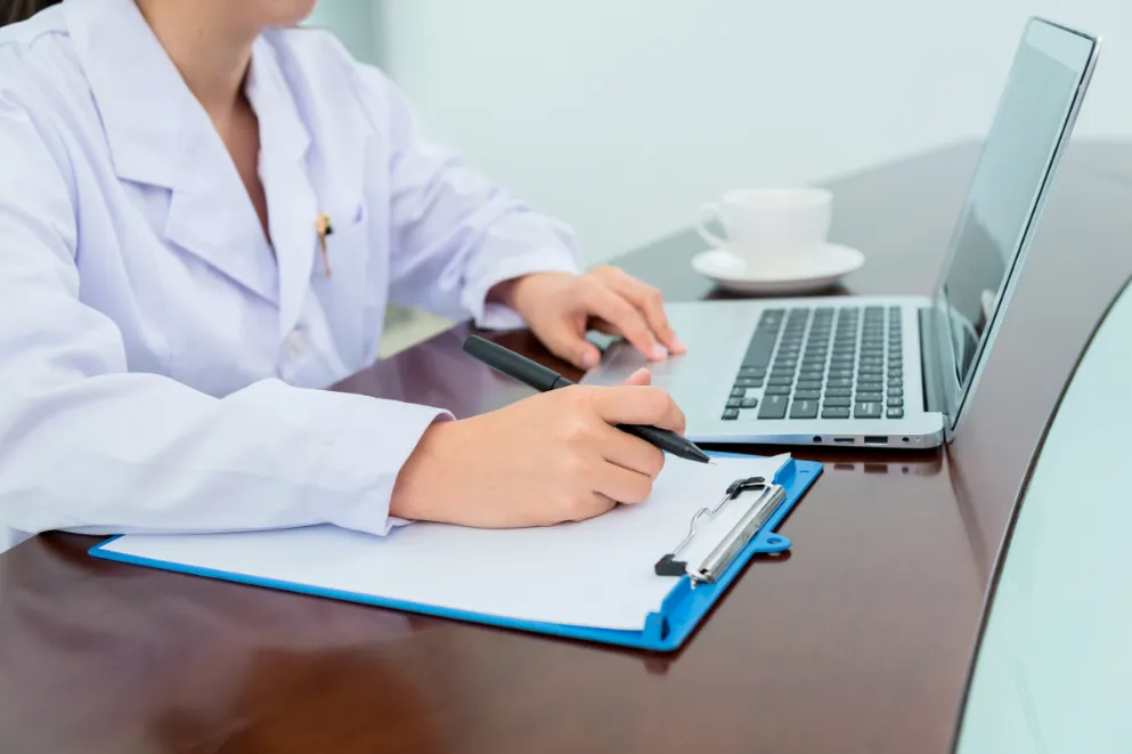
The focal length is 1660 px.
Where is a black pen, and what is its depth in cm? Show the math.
Location: (558, 381)
Opposite edges: (466, 340), (710, 461)
Apparent size = sqrt((710 - 466)^2 + (461 - 340)^2) = 272 px
Real size ≈ 15.3 cm
Depth = focal length * real size / apparent size = 1660 * 15.3 / 272 = 93.4 cm
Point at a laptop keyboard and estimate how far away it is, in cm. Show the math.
Location: (821, 366)
Opposite edges: (734, 382), (901, 353)
Apparent size = sqrt((901 - 734)^2 + (382 - 353)^2) = 169 px
Real size ≈ 9.9 cm
Depth = focal length * real size / apparent size = 1660 * 9.9 / 169 = 97.2 cm
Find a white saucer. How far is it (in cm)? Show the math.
Location: (779, 270)
Opposite edges: (697, 270), (863, 264)
Apparent size = sqrt((863 - 697)^2 + (270 - 264)^2) = 166 px
Real size ≈ 12.2 cm
Depth = focal length * real size / apparent size = 1660 * 12.2 / 166 = 122.0 cm
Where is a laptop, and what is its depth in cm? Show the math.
Location: (882, 333)
Opposite edges: (691, 438), (1097, 50)
Apparent size = sqrt((1097 - 691)^2 + (438 - 50)^2) = 562 px
Real size ≈ 32.4 cm
Depth = focal length * real size / apparent size = 1660 * 32.4 / 562 = 95.7 cm
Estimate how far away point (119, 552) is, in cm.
81.8
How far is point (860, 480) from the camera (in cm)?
83.5
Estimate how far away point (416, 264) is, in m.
1.329
